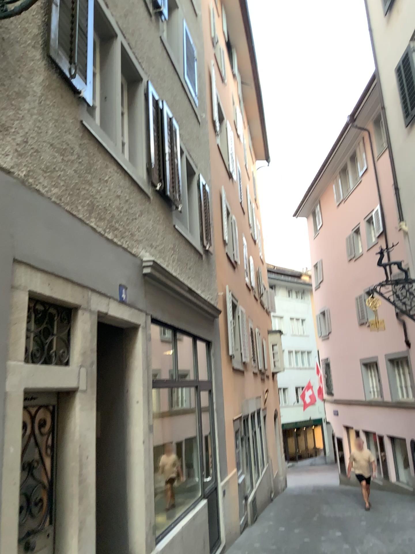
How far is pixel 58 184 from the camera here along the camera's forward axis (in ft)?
10.7

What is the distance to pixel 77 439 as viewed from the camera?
3213 mm

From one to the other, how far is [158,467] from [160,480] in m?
0.13

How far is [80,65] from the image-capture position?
3602 mm

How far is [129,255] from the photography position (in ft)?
14.3

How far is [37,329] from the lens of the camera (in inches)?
120

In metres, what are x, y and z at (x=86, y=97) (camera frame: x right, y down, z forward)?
(-0.98, -1.42, 3.70)

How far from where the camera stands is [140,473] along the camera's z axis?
433cm

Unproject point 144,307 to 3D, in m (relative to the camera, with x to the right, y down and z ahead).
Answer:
(-0.63, 0.32, 4.61)

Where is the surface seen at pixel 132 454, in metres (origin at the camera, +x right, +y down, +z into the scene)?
(-0.72, 1.68, 4.33)

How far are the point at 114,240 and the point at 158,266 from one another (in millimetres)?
900

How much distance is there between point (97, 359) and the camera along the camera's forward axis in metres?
4.43

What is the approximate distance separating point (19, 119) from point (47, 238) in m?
0.76

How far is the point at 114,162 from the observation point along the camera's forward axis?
432 centimetres

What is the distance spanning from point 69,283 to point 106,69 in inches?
96.6

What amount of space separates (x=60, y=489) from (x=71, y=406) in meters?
0.53

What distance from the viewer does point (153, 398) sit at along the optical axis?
4621 mm
